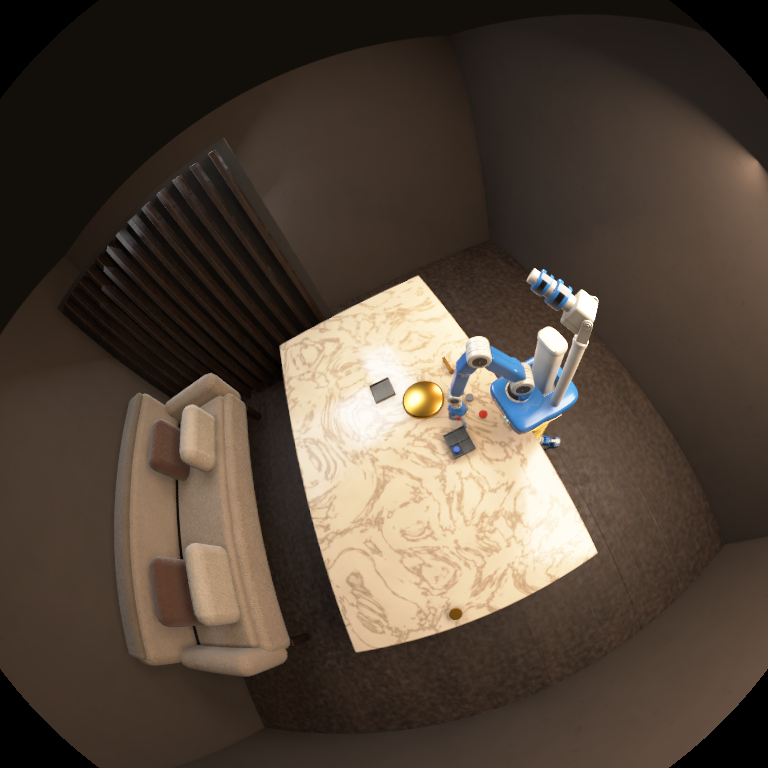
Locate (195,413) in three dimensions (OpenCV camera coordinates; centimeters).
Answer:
(-161.8, 25.3, 210.1)

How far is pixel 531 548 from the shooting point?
113.8 centimetres

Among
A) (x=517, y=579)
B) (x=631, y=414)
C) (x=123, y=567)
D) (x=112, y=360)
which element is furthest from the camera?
(x=112, y=360)

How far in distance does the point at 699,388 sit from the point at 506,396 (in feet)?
5.69

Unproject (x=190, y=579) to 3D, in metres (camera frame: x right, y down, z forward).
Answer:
(-1.272, 1.285, 1.281)

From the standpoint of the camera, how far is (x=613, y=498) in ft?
5.31

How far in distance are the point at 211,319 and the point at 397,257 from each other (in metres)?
2.28

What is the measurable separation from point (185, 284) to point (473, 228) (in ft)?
11.12

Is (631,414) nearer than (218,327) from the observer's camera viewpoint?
Yes

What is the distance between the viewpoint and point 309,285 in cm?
255.2

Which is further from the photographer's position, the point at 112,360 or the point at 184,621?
the point at 112,360

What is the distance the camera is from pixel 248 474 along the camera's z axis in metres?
2.30

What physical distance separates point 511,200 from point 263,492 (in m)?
4.07

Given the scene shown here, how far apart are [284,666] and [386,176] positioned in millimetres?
4888

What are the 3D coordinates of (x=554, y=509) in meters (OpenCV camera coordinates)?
(0.869, 0.640, 1.195)

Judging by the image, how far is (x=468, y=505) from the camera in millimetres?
1358

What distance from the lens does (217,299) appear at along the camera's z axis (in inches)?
89.61

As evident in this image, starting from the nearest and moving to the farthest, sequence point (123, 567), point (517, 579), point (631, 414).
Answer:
point (517, 579) < point (123, 567) < point (631, 414)

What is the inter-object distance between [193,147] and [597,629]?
16.902 ft

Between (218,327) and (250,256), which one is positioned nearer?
(250,256)

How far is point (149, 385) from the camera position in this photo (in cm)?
258.7

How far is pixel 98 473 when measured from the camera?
1510 millimetres

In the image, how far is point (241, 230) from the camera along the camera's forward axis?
1.81 m
